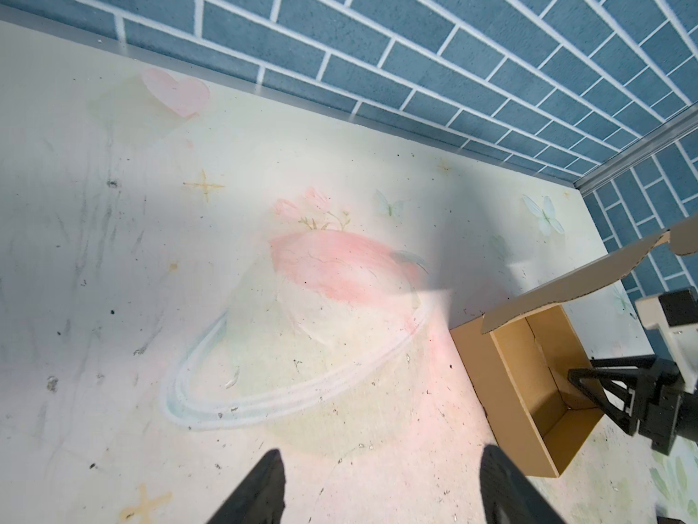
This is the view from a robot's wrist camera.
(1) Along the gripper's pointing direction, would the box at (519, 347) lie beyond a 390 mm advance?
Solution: No
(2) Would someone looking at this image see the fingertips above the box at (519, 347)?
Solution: No.
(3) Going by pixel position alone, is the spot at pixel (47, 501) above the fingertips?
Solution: No.
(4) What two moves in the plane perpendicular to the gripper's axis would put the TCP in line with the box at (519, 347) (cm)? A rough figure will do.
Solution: It's 18 cm right and 17 cm down.
